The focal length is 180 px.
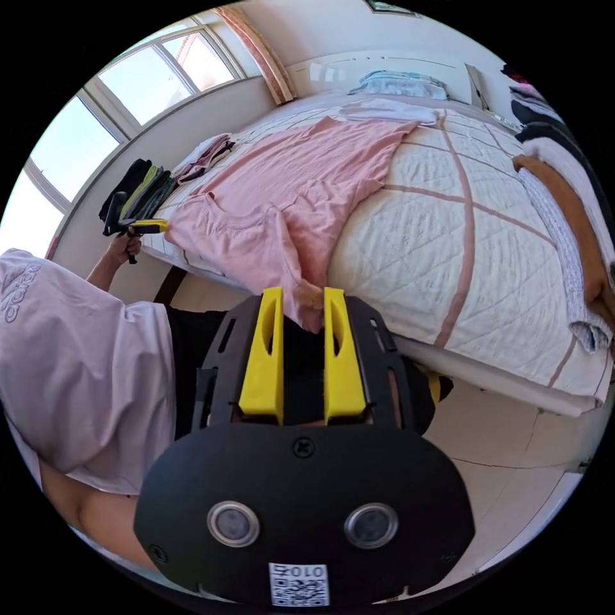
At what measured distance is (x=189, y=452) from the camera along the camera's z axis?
39mm

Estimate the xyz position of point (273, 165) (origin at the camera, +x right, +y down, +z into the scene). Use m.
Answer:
(-0.066, -0.279, 0.267)

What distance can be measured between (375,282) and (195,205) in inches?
16.95

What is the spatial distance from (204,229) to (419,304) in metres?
0.35

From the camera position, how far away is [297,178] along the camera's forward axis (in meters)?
0.22

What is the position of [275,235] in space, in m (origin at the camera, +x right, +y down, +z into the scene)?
(-0.038, -0.091, 0.195)

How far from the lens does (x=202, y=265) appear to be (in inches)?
12.74

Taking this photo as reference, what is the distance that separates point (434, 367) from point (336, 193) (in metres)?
0.24

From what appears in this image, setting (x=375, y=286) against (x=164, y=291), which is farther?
(x=164, y=291)

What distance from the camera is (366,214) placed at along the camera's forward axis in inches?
6.44

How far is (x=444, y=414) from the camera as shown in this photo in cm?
46.0

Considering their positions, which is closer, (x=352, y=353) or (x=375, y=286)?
(x=352, y=353)

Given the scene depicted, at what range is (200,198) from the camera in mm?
329

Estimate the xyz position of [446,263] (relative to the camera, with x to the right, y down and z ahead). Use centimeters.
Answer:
(12.0, -4.4, 12.5)

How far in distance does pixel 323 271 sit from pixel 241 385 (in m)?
0.14

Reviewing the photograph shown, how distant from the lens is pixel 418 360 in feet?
0.66

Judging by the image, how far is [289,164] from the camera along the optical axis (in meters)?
0.25

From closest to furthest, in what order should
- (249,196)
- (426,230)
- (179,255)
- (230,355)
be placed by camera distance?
(230,355) → (426,230) → (249,196) → (179,255)

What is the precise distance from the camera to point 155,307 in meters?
0.26

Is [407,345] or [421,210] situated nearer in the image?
[421,210]

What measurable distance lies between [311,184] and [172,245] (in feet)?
1.33

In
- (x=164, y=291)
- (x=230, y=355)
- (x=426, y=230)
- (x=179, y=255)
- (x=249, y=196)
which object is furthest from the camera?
(x=164, y=291)
